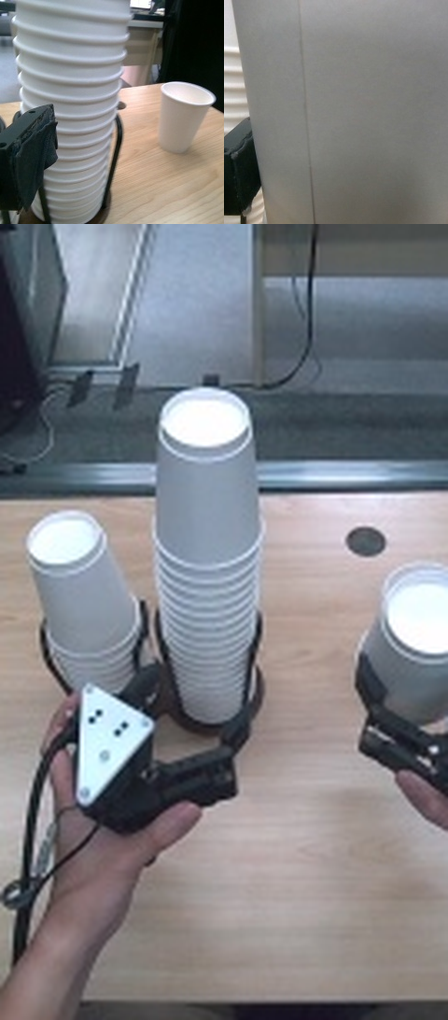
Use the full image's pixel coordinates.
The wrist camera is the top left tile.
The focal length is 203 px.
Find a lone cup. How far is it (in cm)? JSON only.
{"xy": [182, 116], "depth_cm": 32.3}
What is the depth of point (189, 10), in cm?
141.1
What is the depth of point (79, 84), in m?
0.141
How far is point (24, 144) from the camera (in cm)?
6.9
